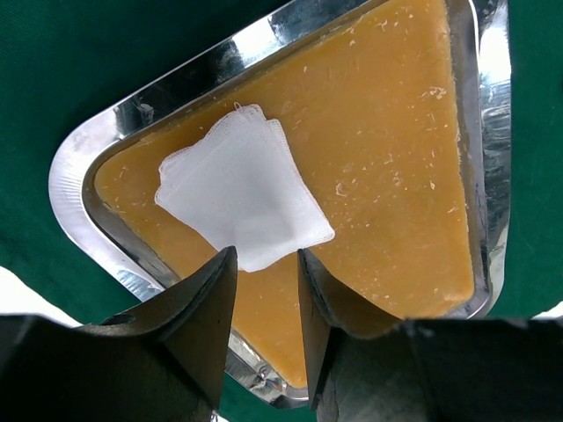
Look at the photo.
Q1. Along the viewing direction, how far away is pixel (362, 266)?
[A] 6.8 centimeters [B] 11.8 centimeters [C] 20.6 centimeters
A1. C

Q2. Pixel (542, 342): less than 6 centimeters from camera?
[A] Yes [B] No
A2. A

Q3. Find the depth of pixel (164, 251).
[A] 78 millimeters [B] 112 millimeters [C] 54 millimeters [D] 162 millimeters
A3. D

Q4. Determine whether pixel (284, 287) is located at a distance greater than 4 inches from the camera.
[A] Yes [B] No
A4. A

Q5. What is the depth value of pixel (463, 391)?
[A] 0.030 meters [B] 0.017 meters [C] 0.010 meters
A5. A

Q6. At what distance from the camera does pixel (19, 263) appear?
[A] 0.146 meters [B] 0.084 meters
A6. A

